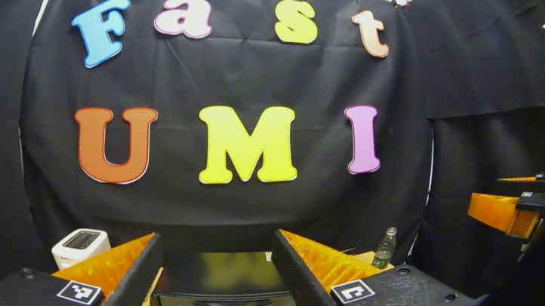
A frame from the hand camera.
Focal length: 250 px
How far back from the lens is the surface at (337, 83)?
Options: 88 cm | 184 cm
88 cm
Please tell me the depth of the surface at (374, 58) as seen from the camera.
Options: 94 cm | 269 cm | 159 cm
94 cm
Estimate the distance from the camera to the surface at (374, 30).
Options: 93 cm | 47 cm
93 cm
